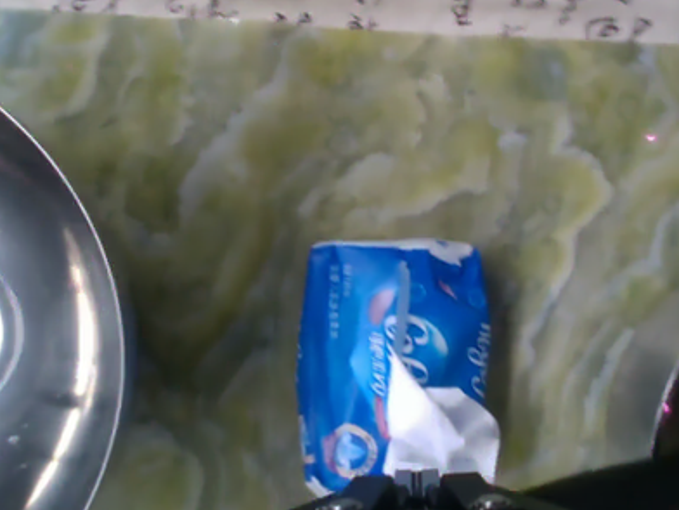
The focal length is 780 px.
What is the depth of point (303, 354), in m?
0.44
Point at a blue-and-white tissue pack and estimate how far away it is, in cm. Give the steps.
Location: (397, 326)
Edge pixels: (297, 370), (487, 356)
Size in pixels = √((487 - 297)² + (370 - 356)²) = 191 px
Actual size ≈ 10.9 cm
Distance from the camera = focal length · actual size / size in pixels = 780 · 10.9 / 191 = 44.5 cm
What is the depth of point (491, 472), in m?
0.44
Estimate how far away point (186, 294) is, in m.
0.46
